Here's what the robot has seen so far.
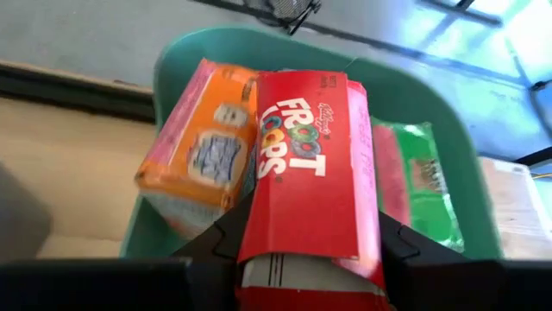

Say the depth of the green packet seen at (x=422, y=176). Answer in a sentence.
The camera is 133 mm from the green packet seen at (x=422, y=176).
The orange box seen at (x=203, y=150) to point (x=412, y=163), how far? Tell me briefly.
Best guess: 98 mm.
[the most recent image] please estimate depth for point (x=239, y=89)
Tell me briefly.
122 mm, roughly.
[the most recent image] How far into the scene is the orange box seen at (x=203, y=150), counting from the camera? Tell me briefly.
106 mm, roughly.
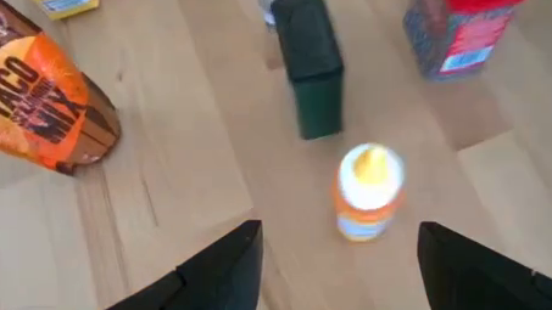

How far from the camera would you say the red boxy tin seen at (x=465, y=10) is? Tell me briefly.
215 mm from the camera.
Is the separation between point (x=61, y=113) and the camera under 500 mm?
Yes.
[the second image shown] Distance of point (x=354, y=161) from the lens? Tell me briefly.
Estimated at 167 mm.
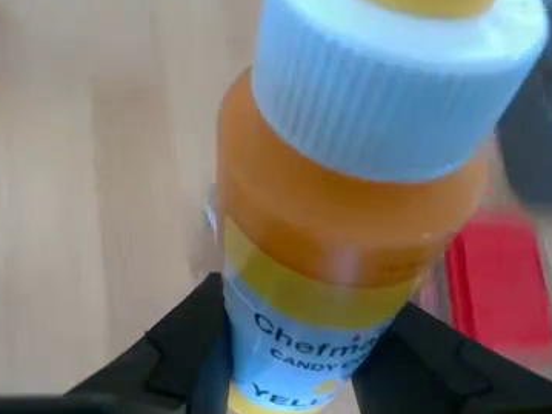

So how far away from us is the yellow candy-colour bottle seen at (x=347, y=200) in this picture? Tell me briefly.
Maybe 57 mm.
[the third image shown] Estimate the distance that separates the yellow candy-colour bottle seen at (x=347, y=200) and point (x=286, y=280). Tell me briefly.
Estimated: 15 mm.
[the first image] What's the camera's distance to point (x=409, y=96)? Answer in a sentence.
The camera is 180 mm from point (x=409, y=96).
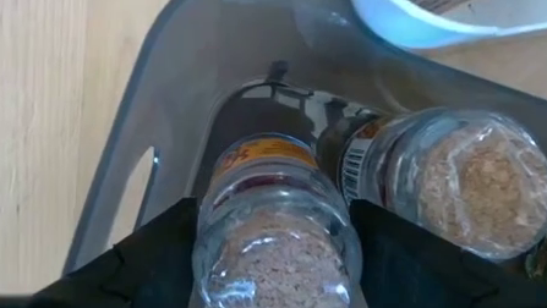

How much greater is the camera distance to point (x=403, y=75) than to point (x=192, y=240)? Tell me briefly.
59 mm more distance.
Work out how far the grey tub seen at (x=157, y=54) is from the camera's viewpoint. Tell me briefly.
Maybe 142 mm.
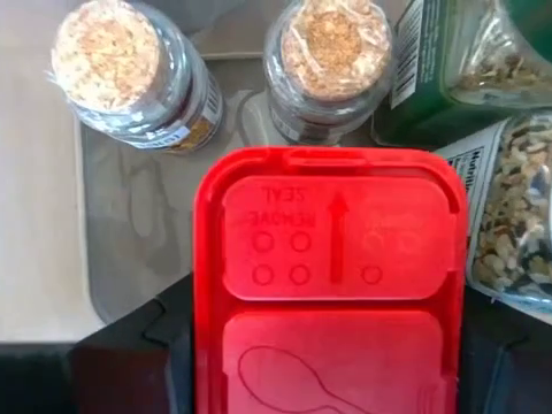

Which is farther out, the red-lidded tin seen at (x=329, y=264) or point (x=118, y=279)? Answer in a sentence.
Point (x=118, y=279) is more distant.
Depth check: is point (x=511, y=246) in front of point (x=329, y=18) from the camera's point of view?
Yes.
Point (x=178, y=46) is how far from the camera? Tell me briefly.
Around 107 mm.
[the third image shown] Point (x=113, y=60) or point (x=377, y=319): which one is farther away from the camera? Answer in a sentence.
The more distant is point (x=113, y=60).
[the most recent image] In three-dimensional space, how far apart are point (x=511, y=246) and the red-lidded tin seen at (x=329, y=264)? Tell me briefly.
Just about 38 mm.
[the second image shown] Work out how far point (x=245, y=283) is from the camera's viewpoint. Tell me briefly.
Somewhere near 85 mm.
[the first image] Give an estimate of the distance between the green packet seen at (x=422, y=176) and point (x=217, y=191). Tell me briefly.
Just about 97 mm.
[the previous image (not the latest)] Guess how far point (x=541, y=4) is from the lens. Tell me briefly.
About 155 mm from the camera.
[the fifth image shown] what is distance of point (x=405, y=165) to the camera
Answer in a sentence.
The depth is 64 mm.
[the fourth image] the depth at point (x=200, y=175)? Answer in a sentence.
It's 144 mm away.
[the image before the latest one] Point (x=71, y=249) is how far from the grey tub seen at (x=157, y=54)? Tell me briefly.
About 79 mm, straight-line.
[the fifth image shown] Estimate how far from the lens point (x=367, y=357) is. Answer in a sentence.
It's roughly 66 mm from the lens.
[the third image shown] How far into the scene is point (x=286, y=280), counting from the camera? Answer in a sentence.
I'd estimate 65 mm.
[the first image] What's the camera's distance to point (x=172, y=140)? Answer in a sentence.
Its depth is about 106 mm.
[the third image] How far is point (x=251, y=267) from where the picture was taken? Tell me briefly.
68 mm, roughly.
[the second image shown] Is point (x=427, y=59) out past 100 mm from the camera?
Yes.
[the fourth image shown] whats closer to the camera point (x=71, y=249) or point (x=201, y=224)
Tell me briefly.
Looks like point (x=201, y=224).
